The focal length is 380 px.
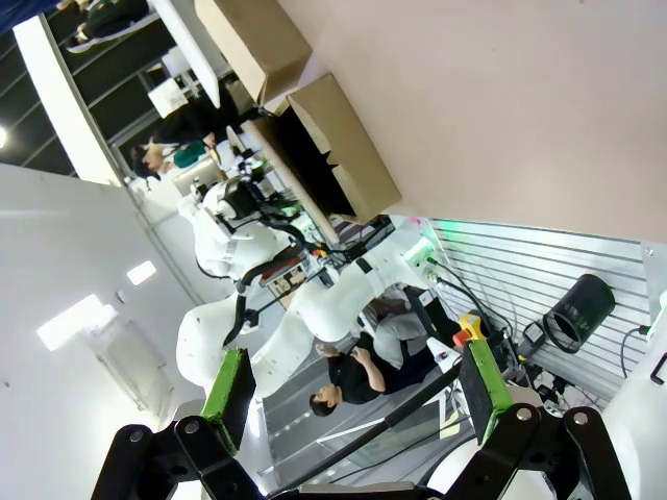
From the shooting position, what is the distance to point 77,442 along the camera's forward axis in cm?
165.6

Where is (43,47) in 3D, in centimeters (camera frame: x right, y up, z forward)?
(-522.9, 381.1, 459.0)

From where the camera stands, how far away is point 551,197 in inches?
12.13

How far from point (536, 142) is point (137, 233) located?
18.285 feet

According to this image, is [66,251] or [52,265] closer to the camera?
[52,265]

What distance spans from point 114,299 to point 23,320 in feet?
4.60

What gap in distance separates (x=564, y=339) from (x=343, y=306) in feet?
1.77

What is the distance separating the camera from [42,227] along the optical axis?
2.60m

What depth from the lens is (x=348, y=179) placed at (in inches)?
23.38

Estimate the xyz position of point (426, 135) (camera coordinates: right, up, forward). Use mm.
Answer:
(115, 151, 442)

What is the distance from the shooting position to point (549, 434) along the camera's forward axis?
0.09 meters

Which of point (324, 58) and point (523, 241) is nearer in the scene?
point (324, 58)

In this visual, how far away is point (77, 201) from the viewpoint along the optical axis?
11.874 ft

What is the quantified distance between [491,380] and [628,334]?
507 mm

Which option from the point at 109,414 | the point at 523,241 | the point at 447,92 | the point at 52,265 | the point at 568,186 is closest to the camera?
the point at 568,186

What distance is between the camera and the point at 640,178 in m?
0.20

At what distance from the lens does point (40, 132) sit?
481.9 cm

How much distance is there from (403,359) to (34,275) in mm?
3028

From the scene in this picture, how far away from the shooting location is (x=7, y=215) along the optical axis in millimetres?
2136

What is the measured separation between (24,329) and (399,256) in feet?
7.50

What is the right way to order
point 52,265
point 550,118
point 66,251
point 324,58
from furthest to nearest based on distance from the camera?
point 66,251
point 52,265
point 324,58
point 550,118

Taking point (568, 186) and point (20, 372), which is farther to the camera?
point (20, 372)

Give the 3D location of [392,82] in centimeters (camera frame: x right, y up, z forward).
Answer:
(7.3, 21.6, 43.0)
